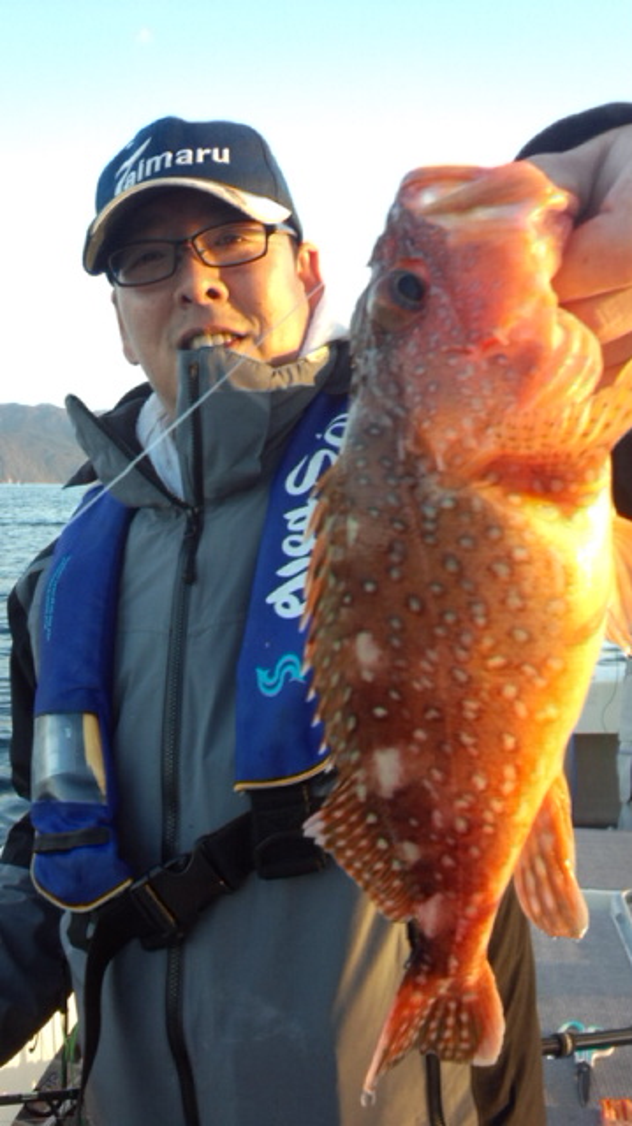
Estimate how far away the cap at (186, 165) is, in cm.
70.3
